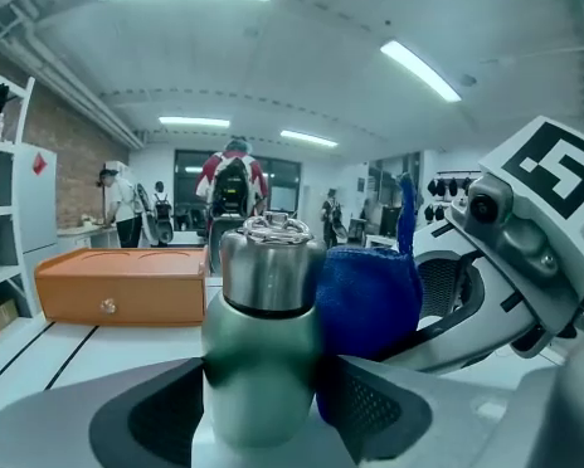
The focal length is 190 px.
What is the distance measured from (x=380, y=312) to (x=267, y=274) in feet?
0.197

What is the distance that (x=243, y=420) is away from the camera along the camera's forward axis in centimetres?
6.4

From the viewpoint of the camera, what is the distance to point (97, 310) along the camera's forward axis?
0.497 ft

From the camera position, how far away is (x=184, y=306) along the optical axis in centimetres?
19.6

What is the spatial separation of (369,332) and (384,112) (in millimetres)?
4026

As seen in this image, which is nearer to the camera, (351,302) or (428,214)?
(351,302)

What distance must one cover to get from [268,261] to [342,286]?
0.153ft

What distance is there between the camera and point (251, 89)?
2.639 meters

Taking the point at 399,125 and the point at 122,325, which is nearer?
the point at 122,325

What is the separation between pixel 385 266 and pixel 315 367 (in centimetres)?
5.7

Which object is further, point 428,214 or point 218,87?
point 428,214

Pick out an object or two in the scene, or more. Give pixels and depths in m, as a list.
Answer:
- green drink bottle (258, 366): 0.063 m
- cloth (369, 305): 0.085 m

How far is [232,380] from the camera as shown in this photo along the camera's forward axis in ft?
0.208

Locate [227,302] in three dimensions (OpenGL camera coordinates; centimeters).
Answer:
(-2.5, -2.7, -6.9)

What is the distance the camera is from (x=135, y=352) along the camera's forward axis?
0.133 metres

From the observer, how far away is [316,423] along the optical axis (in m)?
0.100

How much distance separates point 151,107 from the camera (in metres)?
2.638

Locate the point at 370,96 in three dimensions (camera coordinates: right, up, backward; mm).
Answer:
(1253, 2164, -2653)
